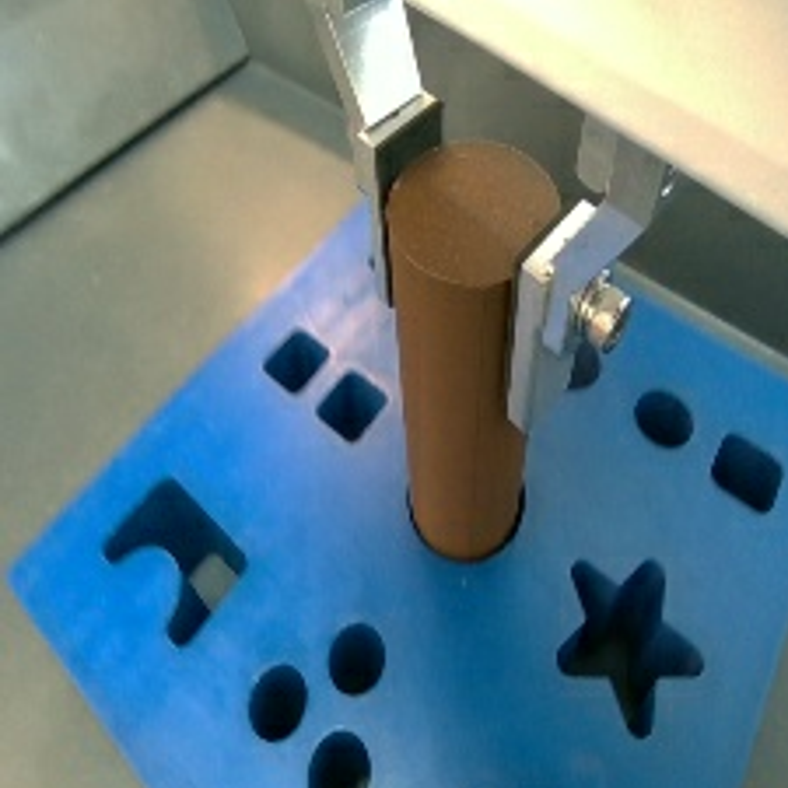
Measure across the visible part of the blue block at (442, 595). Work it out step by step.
Real size ≈ 24.3 cm
Edge pixels: (86, 490), (764, 691)
Size in the image = √((764 - 86)² + (691 - 490)²) = 707 px
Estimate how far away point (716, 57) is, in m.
0.067
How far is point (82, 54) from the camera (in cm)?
39.2
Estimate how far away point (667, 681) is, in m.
0.169
